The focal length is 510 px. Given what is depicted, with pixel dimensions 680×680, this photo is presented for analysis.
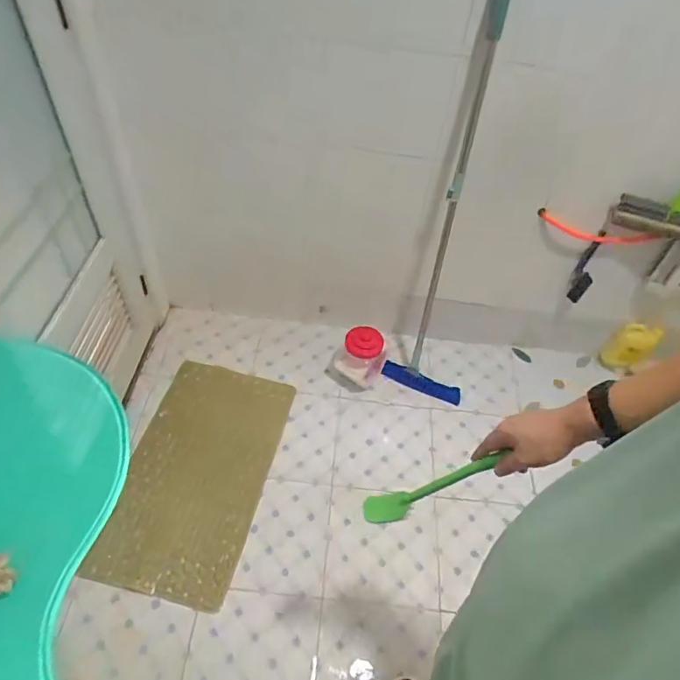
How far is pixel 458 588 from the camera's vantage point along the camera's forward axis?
4.236 feet

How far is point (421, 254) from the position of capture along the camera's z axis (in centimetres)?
161.9

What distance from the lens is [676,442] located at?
0.940 ft

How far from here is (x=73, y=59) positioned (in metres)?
1.096

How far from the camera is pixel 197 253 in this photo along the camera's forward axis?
5.311ft

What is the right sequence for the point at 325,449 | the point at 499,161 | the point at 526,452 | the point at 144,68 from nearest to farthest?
1. the point at 526,452
2. the point at 144,68
3. the point at 499,161
4. the point at 325,449

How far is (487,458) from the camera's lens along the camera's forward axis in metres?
0.657

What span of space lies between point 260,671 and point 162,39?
4.561ft

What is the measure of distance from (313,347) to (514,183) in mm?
846

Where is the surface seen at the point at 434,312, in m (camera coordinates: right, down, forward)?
(0.311, -0.089, 1.666)

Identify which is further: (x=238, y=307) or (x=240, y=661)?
(x=238, y=307)

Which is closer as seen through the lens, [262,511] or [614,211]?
[614,211]

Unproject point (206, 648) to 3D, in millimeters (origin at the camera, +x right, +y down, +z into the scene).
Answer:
(-322, 744, 1218)

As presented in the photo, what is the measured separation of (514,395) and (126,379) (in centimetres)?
122.5

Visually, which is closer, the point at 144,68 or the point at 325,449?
the point at 144,68

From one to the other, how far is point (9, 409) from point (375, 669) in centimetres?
99.0

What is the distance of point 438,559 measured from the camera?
1341 mm

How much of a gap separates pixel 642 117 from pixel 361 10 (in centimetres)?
71.4

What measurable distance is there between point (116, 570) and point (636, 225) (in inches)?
62.55

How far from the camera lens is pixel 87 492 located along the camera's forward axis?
734 millimetres

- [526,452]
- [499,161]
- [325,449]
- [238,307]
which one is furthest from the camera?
[238,307]

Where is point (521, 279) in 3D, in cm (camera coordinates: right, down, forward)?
(55.1, -18.4, 153.7)

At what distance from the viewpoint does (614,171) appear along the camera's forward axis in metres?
1.150
